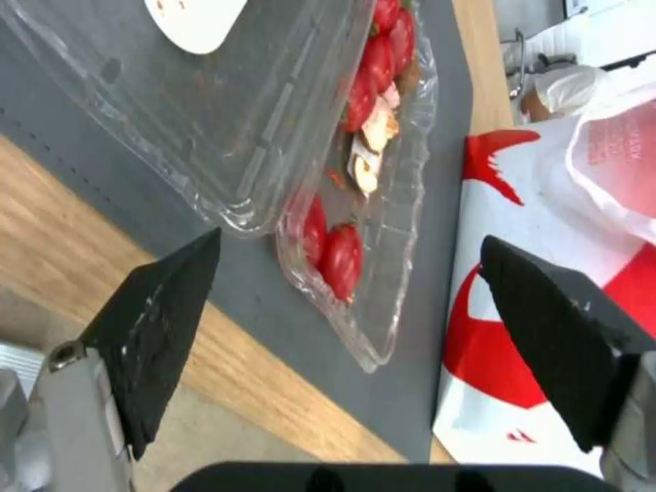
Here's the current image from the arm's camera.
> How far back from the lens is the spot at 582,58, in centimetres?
~192.1 centimetres
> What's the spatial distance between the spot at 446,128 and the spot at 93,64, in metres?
~0.337 metres
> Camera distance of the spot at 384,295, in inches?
~8.8 inches
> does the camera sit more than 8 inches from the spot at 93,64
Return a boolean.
False
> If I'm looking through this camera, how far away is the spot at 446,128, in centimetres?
~36.5 centimetres
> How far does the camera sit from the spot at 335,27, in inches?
~8.0 inches
